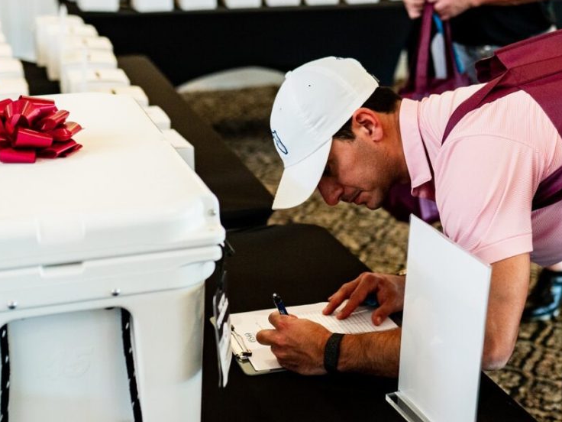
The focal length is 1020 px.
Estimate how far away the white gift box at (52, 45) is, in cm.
276.2
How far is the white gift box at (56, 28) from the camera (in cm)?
290.0
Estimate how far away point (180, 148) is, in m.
1.765
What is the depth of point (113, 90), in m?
2.191
